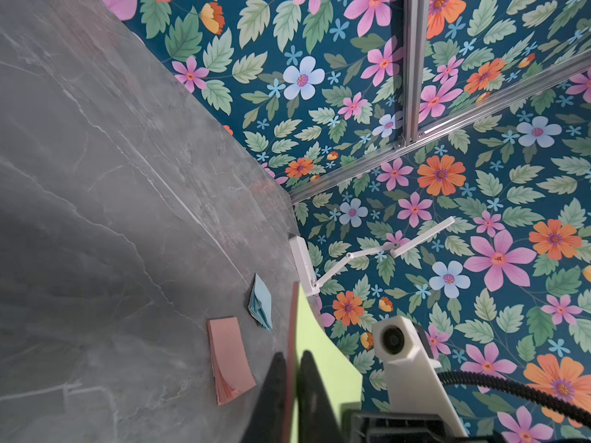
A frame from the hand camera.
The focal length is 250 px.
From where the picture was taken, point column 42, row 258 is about 15.7 cm away.
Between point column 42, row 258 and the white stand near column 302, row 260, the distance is 49.5 cm.
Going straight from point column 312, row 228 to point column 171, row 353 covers 61.7 cm.
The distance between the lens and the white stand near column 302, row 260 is 61.4 cm.
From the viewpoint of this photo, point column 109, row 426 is 15.8 cm away.
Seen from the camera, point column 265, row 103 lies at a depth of 51.2 cm.
